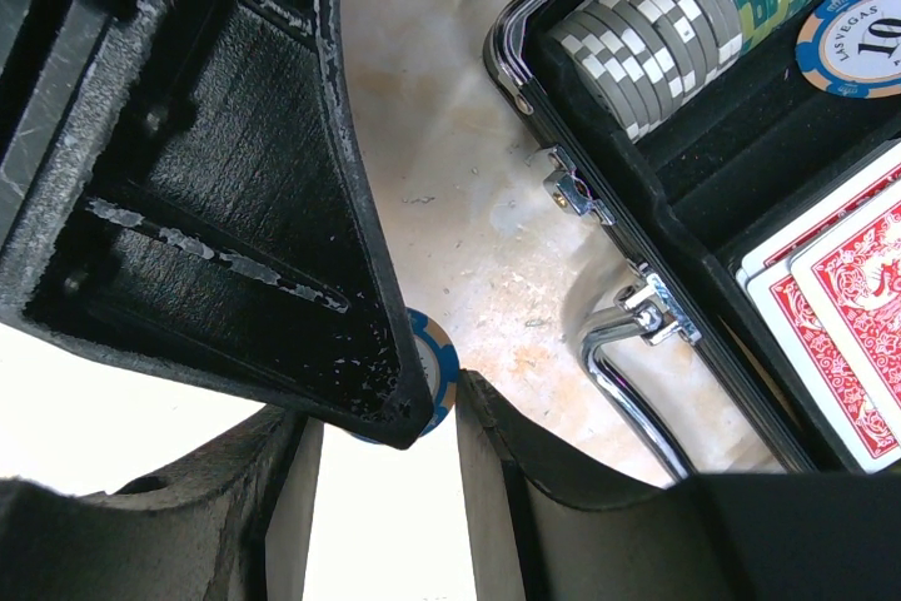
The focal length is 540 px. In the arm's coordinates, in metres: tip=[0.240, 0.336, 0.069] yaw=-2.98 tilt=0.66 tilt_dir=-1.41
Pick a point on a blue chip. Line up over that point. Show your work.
Blue chip: at (866, 50)
Spot straight below the gripper: (394, 378)
Error right in the image ~ 0.134 m
Error up in the image ~ 0.092 m
Image right, in the arm's axes = (cos(yaw), sin(yaw)) = (cos(-2.98), sin(-2.98)) = (-0.987, -0.161)
Image up, in the arm's axes = (-sin(yaw), cos(yaw)) = (0.161, -0.987)
Move = error right * image right + error up * image up = 0.134 * (-0.987, -0.161) + 0.092 * (0.161, -0.987) = (-0.117, -0.112) m
Goal = tip + move = (0.240, 0.336) + (-0.117, -0.112) = (0.123, 0.224) m
Length of the move = sqrt((-0.117)**2 + (-0.112)**2) = 0.162 m
Lined up already (within 0.02 m)? 0.162 >= 0.02, so no
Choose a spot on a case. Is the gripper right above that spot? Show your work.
Case: at (690, 193)
Spot straight below the gripper: (394, 378)
Error right in the image ~ 0.097 m
Error up in the image ~ 0.051 m
Image right, in the arm's axes = (cos(yaw), sin(yaw)) = (cos(-2.98), sin(-2.98)) = (-0.987, -0.161)
Image up, in the arm's axes = (-sin(yaw), cos(yaw)) = (0.161, -0.987)
Move = error right * image right + error up * image up = 0.097 * (-0.987, -0.161) + 0.051 * (0.161, -0.987) = (-0.088, -0.066) m
Goal = tip + move = (0.240, 0.336) + (-0.088, -0.066) = (0.152, 0.270) m
Length of the move = sqrt((-0.088)**2 + (-0.066)**2) = 0.110 m
Lined up (within 0.02 m)? 0.110 >= 0.02, so no
